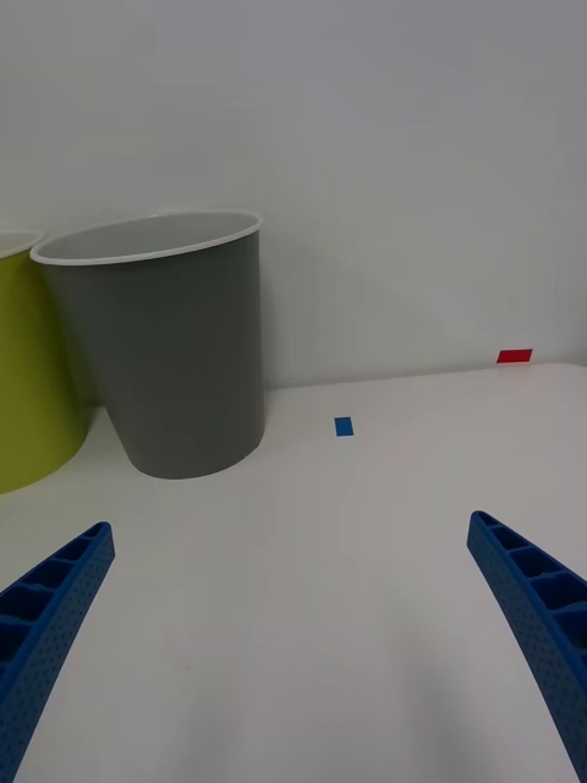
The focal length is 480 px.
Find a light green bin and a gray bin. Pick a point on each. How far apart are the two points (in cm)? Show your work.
Light green bin: at (32, 367), depth ≈ 46.7 cm
Gray bin: at (171, 350), depth ≈ 40.7 cm
Offset across the image ≈ 15.2 cm
Depth offset = 46.7 - 40.7 = 6.0 cm
Distance = √(offset across the image² + depth offset²) = √(15.2² + 6.0²) = 16.3 cm
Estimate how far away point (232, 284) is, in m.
0.409
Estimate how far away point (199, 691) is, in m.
0.300
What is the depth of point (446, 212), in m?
0.540
